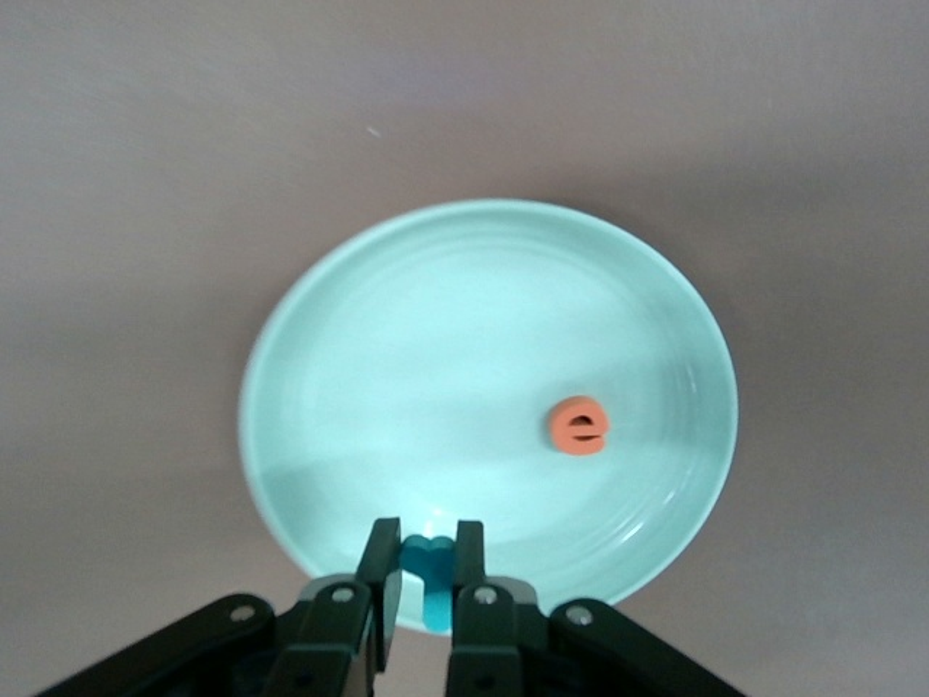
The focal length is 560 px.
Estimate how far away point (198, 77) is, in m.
0.20
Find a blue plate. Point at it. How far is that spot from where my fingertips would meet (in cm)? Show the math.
Where the fingertips would meet: pixel (431, 555), depth ≈ 16.4 cm
Blue plate: pixel (408, 373), depth ≈ 23.8 cm
Forward = object depth - fingertip depth = 23.8 - 16.4 = 7.4 cm
Right of the fingertips ≈ -1.4 cm
Down from the fingertips ≈ -5.0 cm
Distance = √(forward² + right² + down²) = √(7.4² + (-1.4)² + (-5.0)²) = 9.0 cm
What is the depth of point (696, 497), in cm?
24.1
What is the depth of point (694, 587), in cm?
28.8
